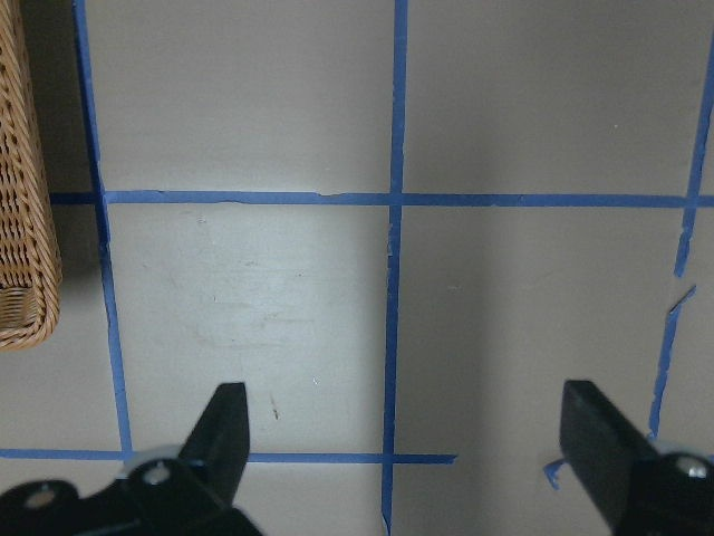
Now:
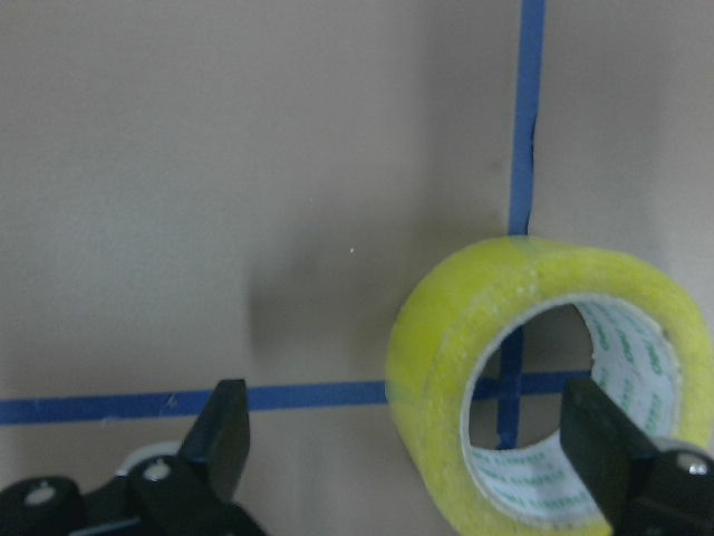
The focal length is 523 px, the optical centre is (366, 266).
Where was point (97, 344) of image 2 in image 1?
[490, 170]
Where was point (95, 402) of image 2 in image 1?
[486, 199]
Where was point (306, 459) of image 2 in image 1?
[580, 234]
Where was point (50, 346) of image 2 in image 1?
[470, 171]
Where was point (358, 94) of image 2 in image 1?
[627, 45]
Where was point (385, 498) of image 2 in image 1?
[618, 259]
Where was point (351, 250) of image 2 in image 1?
[615, 126]
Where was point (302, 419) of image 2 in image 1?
[581, 213]
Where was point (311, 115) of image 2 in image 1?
[602, 57]
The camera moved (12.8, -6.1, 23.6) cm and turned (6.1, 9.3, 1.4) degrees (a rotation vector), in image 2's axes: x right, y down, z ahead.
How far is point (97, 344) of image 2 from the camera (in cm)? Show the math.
In image 1: (490, 170)
Lens distortion: small
Corrected for the turn = (490, 170) rotated by (-6.1, -9.3, -1.4) degrees = (400, 227)
Parallax in x = 400 - 97 = 303 px
Pixels from centre = 400 - 366 = 34 px
Depth = (focal length * move right - pixels from centre * move ahead) / parallax = (523 * 12.8 - 34 * 23.6) / 303 = (6694.4 - 802.4) / 303 = 5892 / 303 = 19.4 cm
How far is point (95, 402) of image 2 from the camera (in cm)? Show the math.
In image 1: (486, 199)
Lens distortion: small
Corrected for the turn = (486, 199) rotated by (-6.1, -9.3, -1.4) degrees = (398, 254)
Parallax in x = 398 - 95 = 303 px
Pixels from centre = 398 - 366 = 32 px
Depth = (focal length * move right - pixels from centre * move ahead) / parallax = (523 * 12.8 - 32 * 23.6) / 303 = (6694.4 - 755.2) / 303 = 5939.2 / 303 = 19.6 cm
